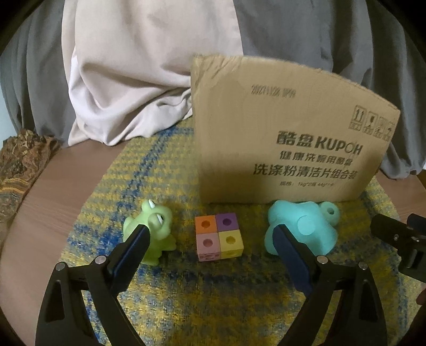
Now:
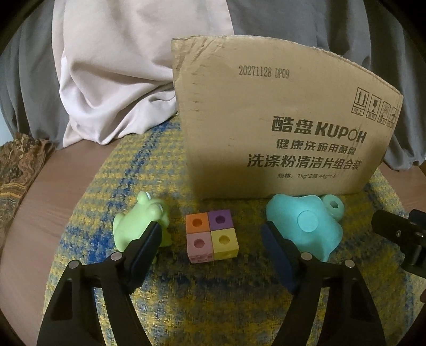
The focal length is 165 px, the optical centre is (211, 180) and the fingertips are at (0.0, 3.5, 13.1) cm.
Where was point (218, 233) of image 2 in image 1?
[225, 234]
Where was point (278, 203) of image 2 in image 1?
[279, 208]
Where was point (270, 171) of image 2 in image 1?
[273, 179]
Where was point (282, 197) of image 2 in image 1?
[283, 203]
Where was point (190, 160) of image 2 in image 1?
[200, 167]
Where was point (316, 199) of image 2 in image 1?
[314, 206]
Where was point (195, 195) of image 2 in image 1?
[201, 199]
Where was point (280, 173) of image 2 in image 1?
[282, 181]
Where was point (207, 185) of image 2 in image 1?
[214, 190]
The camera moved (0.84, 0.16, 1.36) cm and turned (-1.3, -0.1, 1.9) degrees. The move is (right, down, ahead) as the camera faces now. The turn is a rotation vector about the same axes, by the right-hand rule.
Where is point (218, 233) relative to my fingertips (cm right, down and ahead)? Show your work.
Same point in image 1: (225, 234)
Lens distortion: small
With the camera's turn undone = (225, 234) rotated by (1.3, 0.1, -1.9) degrees = (227, 229)
Shift in x = 227 - 218 = 9 px, too small to triangulate
Depth ≈ 12.8 cm
Right of the camera = (x - centre x) · depth / focal length = (218 - 211) · 12.8 / 165 = 0.5 cm
Down from the camera = (y - centre y) · depth / focal length = (233 - 180) · 12.8 / 165 = 4.1 cm
Offset = (right, down, depth) - fingertips = (0.5, 4.1, 12.8) - (0.0, 3.5, 13.1) = (0.5, 0.6, -0.3) cm
Would the fingertips close on that exact spot? yes
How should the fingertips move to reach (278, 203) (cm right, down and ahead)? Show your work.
Same point in image 1: (279, 208)
Lens distortion: small
With the camera's turn undone = (279, 208) rotated by (1.3, 0.1, -1.9) degrees = (280, 202)
Shift in x = 280 - 278 = 2 px, too small to triangulate
Depth ≈ 13.8 cm
Right of the camera ≈ 6.0 cm
Down from the camera ≈ 2.1 cm
Offset = (right, down, depth) - fingertips = (6.0, 2.1, 13.8) - (0.0, 3.5, 13.1) = (6.0, -1.4, 0.7) cm
Would the fingertips close on that exact spot? no
